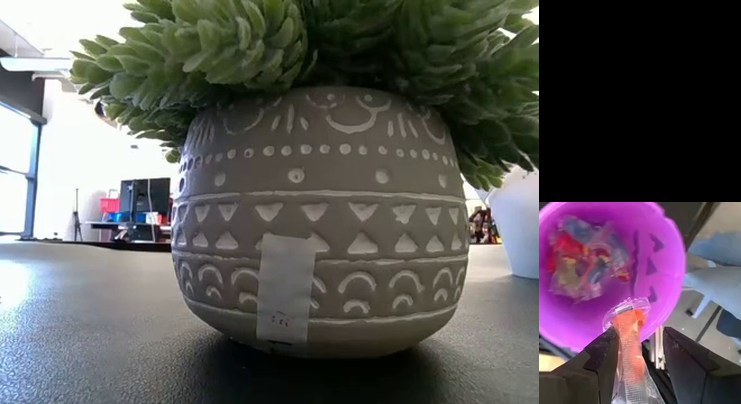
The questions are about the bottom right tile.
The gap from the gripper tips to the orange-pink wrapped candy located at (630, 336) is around 0.8 centimetres.
